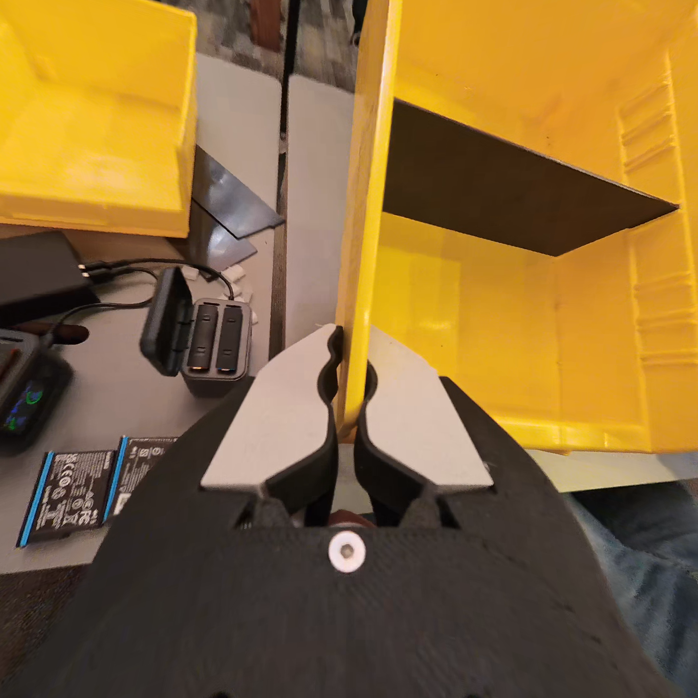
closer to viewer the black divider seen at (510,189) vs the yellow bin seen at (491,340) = The black divider
